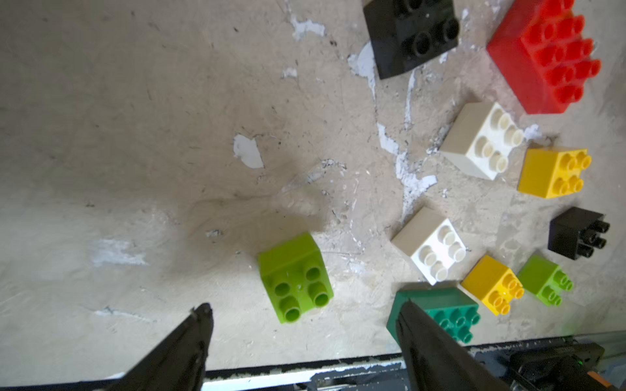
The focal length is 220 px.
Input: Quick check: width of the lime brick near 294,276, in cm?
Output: Roughly 3.1 centimetres.
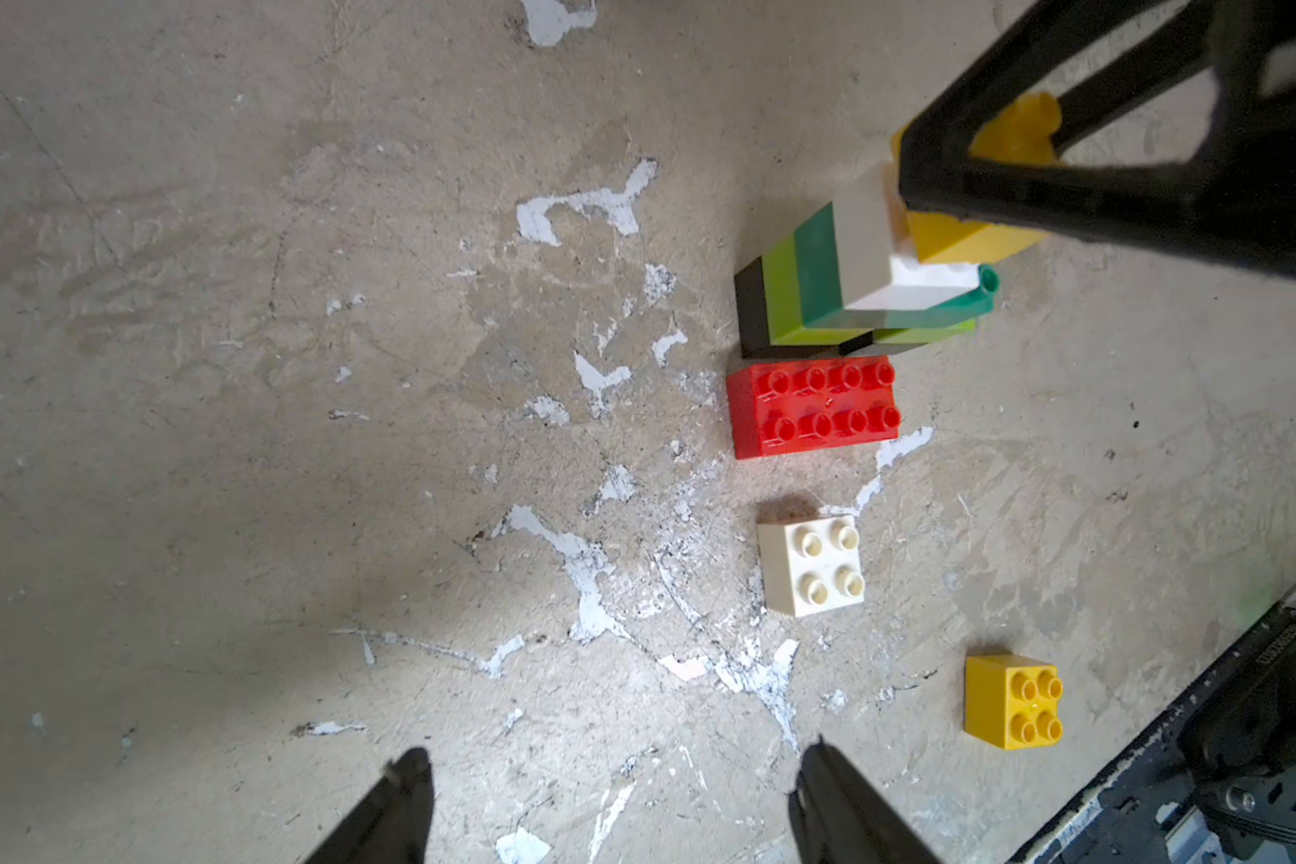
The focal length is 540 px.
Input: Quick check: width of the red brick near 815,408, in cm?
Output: Roughly 3.1 centimetres.
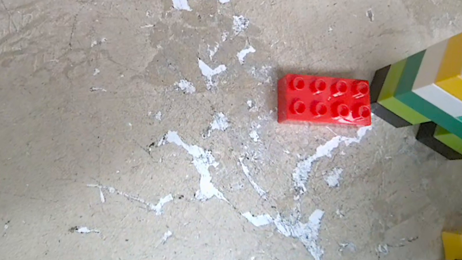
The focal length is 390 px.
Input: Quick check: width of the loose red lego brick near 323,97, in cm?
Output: Roughly 3.2 centimetres.
